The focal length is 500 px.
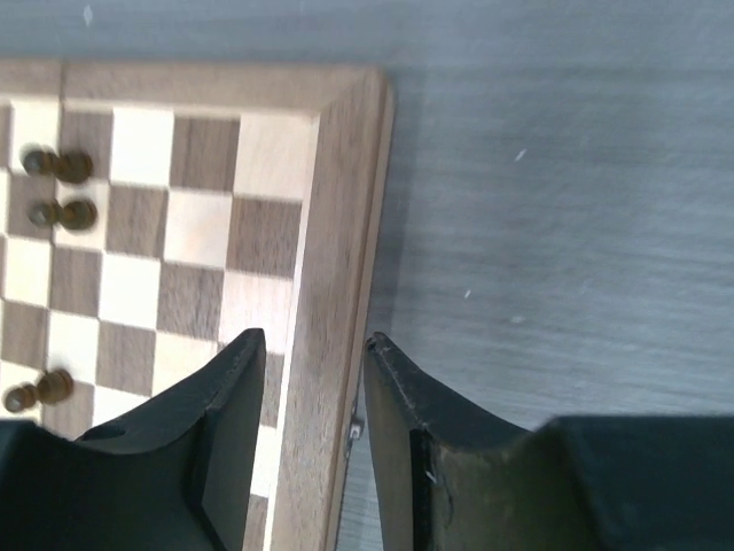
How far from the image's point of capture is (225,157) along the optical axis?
0.195 m

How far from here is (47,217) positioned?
0.623ft

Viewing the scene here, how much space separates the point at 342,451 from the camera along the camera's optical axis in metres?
0.204

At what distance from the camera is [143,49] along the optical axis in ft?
0.746

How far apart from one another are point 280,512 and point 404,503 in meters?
0.145

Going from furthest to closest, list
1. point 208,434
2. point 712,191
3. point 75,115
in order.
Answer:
point 75,115 > point 712,191 > point 208,434

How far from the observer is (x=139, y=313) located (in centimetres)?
20.7

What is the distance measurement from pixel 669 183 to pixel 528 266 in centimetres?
5.6

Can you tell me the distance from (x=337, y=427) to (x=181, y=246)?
0.098 meters

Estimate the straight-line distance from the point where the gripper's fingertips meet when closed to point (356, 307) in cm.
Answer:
4.7

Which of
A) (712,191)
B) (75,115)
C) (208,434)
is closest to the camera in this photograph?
(208,434)

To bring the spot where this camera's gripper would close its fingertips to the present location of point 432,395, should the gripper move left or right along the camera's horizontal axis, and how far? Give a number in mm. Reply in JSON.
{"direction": "right", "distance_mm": 29}

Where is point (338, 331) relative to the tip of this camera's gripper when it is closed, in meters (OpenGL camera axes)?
(0.006, -0.001, -0.043)

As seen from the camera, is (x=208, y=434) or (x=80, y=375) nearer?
(x=208, y=434)

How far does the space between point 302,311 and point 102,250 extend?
96 millimetres

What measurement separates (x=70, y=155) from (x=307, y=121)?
10.5 cm

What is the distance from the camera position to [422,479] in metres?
0.064

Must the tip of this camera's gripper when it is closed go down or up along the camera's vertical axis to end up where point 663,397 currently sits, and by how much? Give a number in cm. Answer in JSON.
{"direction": "down", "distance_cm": 2.6}

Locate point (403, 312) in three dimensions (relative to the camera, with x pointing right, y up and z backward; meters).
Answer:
(0.015, -0.016, -0.211)

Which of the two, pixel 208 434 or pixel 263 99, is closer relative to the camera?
pixel 208 434

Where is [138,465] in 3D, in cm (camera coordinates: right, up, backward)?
(-2.2, -1.8, -4.6)

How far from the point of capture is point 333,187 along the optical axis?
0.188m

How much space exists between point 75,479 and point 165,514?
0.062 ft

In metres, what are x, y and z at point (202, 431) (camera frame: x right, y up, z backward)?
(-0.025, -0.024, -0.074)

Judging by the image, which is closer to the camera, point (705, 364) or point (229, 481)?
point (229, 481)

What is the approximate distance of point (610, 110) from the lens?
19.2cm

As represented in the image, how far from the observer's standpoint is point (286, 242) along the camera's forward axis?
193 mm
